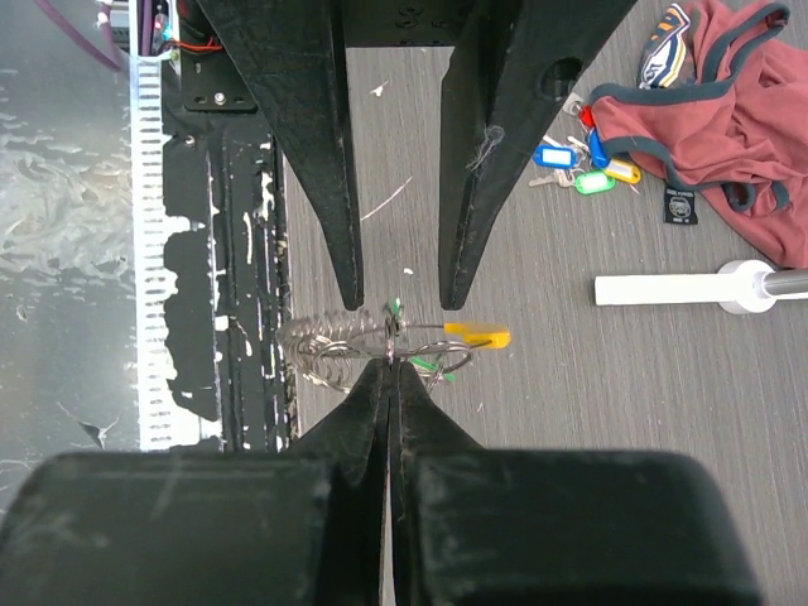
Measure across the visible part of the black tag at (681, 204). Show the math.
True size ≈ 3.7 cm
Opposite edges: (681, 191), (681, 224)
Size in pixels = 224 − 191 = 33 px
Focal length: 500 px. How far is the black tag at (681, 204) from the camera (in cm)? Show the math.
Distance = focal length × true size / size in pixels = 500 × 3.7 / 33 = 56.1 cm
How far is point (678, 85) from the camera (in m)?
0.526
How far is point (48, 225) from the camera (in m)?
0.440
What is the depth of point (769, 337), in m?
0.550
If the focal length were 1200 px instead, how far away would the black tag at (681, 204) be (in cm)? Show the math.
Distance = focal length × true size / size in pixels = 1200 × 3.7 / 33 = 134.5 cm
